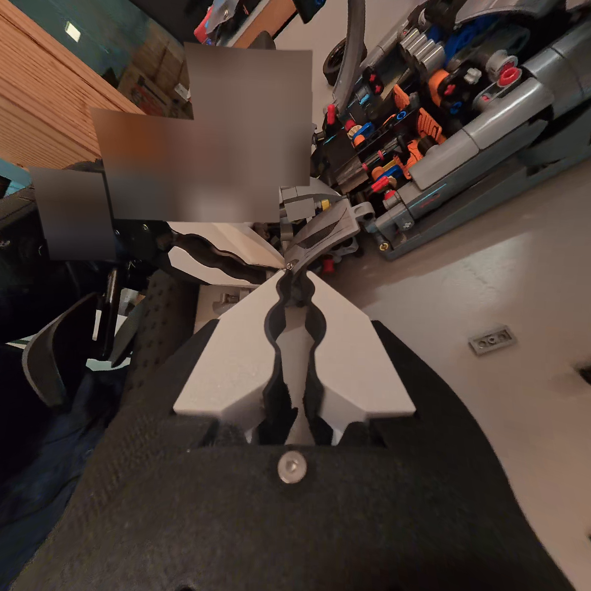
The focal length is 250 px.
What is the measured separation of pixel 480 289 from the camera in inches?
4.92

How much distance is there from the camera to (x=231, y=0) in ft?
1.307

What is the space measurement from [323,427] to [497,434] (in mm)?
85

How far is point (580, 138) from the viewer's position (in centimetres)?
10.2

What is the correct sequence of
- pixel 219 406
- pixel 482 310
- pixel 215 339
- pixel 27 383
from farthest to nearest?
pixel 27 383, pixel 482 310, pixel 215 339, pixel 219 406

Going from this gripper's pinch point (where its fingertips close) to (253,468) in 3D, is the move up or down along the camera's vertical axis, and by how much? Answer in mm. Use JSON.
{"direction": "down", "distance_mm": 49}

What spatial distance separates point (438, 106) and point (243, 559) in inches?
7.03

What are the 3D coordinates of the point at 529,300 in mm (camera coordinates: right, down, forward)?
(106, 2, 112)

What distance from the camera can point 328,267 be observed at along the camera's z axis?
0.542 feet

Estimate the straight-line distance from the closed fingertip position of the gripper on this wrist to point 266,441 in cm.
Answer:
11.8

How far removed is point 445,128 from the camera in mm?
126

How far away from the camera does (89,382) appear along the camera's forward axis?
1.155 ft

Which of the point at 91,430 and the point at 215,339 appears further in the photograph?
the point at 91,430

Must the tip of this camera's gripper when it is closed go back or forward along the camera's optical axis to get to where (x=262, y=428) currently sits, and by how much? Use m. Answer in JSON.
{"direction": "forward", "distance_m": 0.022}

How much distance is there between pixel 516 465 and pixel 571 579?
32 mm

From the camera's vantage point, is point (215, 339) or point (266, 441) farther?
point (266, 441)

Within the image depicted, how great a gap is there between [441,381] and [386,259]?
103 mm

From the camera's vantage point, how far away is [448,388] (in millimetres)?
70

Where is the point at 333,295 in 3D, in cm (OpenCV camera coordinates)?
(1.7, 0.0, 10.9)

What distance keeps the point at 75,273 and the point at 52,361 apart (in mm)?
159

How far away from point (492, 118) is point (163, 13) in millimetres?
1217

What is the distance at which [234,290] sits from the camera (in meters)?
0.251

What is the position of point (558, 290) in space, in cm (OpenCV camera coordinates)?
(11.4, -0.2, 10.7)

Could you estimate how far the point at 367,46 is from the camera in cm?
24.5

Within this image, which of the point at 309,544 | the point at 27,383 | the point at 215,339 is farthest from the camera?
the point at 27,383

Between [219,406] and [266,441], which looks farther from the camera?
[266,441]

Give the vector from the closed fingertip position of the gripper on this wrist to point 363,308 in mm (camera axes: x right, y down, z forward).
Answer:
(43, 24, 8)
